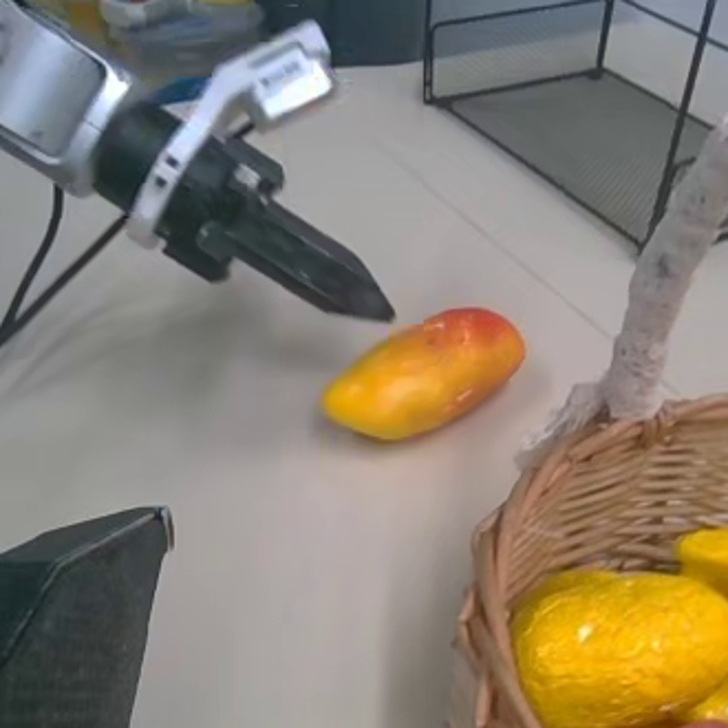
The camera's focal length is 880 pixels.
A grasp on the mango at pixel <420, 378> requires a jaw opening of about 5 cm.
